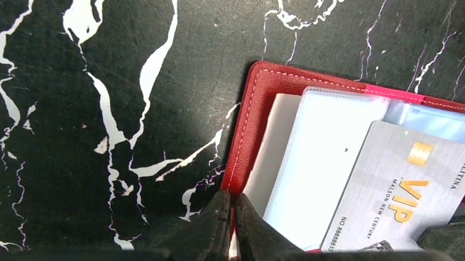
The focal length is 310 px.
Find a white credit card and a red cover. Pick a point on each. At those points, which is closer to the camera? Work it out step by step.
White credit card: pixel (415, 168), depth ~ 15.3 cm
Red cover: pixel (273, 78), depth ~ 13.0 cm
Comparison: 13.0 < 15.3
Closer: red cover
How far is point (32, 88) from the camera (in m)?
0.11
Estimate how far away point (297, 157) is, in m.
0.14
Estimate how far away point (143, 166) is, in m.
0.13
